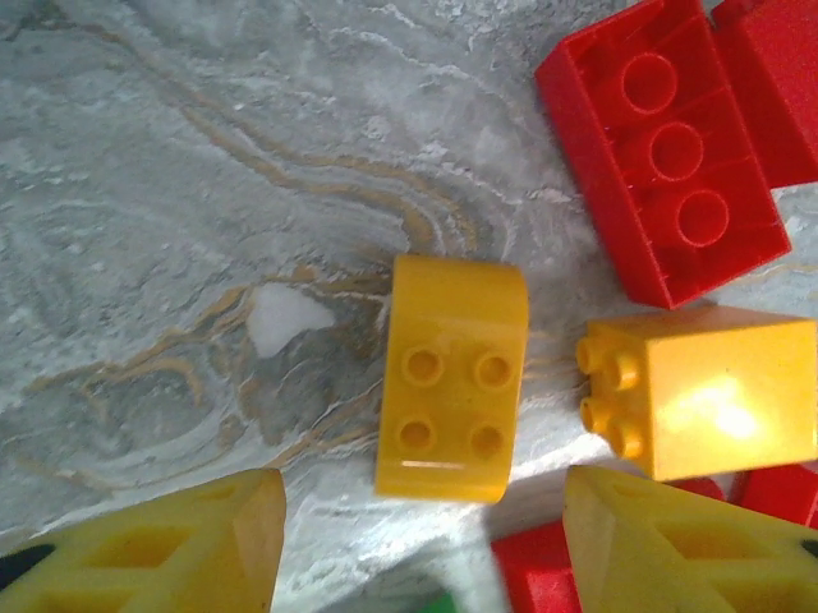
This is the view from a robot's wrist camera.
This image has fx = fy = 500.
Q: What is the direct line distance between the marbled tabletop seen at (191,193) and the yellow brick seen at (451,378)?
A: 79 mm
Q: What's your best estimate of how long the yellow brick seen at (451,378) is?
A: 58 mm
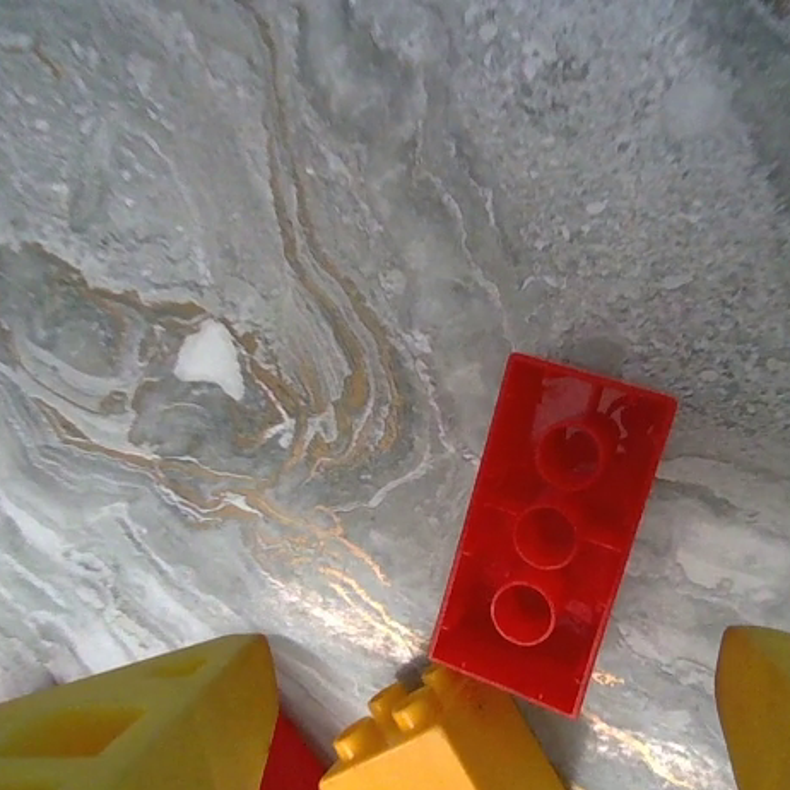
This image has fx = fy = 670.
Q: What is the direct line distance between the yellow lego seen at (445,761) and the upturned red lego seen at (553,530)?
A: 48 mm
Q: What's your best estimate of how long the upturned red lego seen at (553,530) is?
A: 64 mm
